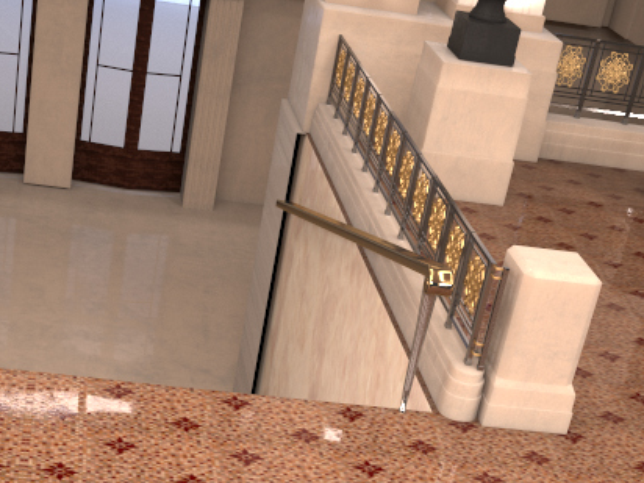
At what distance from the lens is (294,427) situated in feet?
21.2

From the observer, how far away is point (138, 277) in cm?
1603

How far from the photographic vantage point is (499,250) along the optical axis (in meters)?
9.50

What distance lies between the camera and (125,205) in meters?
18.3

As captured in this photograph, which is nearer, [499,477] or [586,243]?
[499,477]

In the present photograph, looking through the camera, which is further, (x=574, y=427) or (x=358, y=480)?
(x=574, y=427)

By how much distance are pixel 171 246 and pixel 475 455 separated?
11.0 m

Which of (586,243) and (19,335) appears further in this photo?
(19,335)

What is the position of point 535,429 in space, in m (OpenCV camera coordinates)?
(1.07, 0.93, 6.90)

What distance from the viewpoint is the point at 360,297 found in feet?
28.9

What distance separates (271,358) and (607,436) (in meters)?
5.15

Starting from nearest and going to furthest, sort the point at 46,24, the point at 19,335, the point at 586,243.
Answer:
1. the point at 586,243
2. the point at 19,335
3. the point at 46,24

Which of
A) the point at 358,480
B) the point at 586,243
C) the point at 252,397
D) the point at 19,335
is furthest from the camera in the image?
the point at 19,335

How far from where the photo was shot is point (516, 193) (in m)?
10.9

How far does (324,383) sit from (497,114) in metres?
2.33

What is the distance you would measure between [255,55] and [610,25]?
15.0 ft

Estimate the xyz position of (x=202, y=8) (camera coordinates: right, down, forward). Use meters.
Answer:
(-1.54, -2.90, 18.30)

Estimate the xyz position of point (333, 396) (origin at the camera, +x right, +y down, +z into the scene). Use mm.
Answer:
(82, 1022, 9185)

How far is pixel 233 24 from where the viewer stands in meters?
17.9

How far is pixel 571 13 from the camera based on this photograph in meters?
18.5

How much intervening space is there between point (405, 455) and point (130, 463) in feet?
4.38

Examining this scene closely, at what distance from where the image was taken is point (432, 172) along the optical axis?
8015mm

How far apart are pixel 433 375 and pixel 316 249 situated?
11.2 feet
